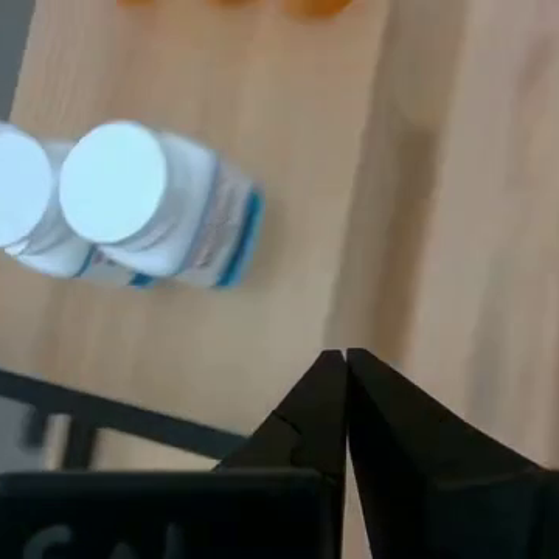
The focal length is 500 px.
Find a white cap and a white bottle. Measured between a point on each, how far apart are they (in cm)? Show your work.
White cap: at (115, 173), depth ≈ 15.4 cm
White bottle: at (157, 201), depth ≈ 15.0 cm
Gap in the image plane ≈ 1.7 cm
Depth gap = 15.4 - 15.0 = 0.4 cm
Distance = √(gap in the image plane² + depth gap²) = √(1.7² + 0.4²) = 1.7 cm
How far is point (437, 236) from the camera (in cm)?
34.8
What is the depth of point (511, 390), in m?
0.328
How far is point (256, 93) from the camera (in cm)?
23.2
